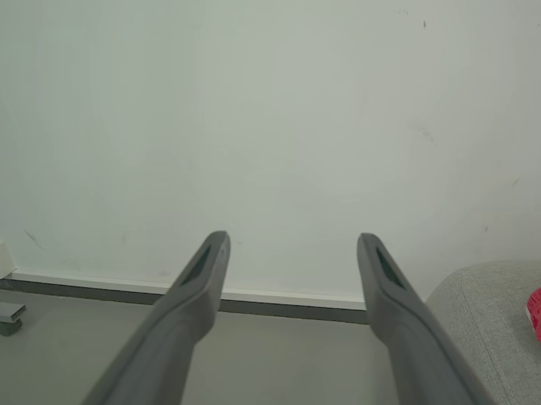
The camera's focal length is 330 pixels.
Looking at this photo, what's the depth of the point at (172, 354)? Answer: roughly 6.9 cm
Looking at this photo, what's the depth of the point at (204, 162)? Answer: roughly 64.7 cm
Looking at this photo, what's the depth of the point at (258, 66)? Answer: roughly 55.2 cm
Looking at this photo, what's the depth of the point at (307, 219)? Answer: roughly 64.7 cm
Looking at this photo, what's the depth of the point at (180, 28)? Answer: roughly 55.9 cm
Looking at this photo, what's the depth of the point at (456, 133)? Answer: roughly 51.6 cm
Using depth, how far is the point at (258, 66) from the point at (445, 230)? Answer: roughly 44.9 cm
